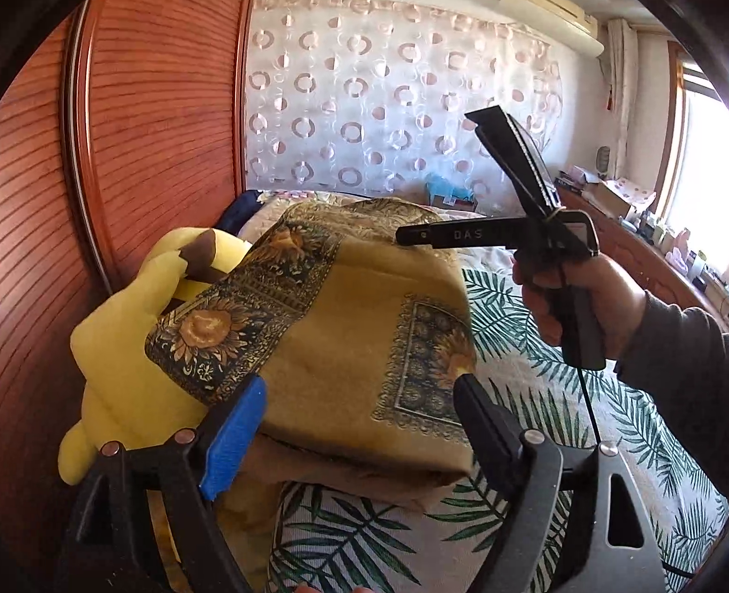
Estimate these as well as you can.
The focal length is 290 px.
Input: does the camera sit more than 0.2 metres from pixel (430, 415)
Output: no
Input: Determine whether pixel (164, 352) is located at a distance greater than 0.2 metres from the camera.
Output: no
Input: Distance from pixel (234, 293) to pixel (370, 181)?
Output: 1.851 metres
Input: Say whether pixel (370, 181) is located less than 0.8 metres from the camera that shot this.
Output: no
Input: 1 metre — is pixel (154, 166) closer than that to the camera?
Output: yes
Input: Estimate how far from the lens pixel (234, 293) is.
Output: 0.167 metres
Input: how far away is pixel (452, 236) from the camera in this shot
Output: 0.223 metres
